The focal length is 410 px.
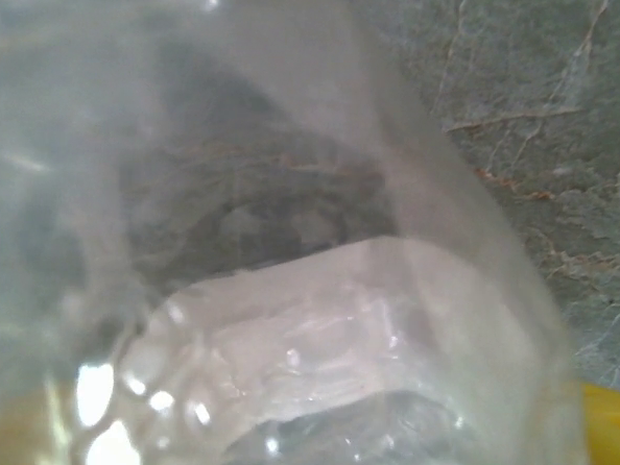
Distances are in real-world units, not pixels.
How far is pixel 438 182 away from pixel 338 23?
3.4cm

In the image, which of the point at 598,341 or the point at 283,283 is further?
the point at 598,341

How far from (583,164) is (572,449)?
0.053m

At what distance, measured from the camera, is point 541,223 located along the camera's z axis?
0.284 feet

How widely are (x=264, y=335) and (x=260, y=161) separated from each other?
0.035 m

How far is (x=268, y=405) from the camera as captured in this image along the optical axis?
0.085m

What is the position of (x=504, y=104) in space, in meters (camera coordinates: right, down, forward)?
(0.035, -0.023, 0.072)

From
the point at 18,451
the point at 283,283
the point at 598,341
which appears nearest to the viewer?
the point at 18,451

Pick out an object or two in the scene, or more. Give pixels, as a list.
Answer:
- clear bottle (299, 333)

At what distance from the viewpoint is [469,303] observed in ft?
0.288

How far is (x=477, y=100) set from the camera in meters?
0.071

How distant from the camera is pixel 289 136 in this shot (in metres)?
0.070

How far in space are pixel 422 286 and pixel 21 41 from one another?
0.079 metres

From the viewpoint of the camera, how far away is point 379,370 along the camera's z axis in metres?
0.086

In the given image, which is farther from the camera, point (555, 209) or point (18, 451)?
point (555, 209)

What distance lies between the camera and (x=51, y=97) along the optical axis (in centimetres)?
6.3

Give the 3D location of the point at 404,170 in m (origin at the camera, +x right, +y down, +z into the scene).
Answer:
(0.018, -0.012, 0.076)

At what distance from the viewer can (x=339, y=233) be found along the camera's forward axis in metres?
0.080
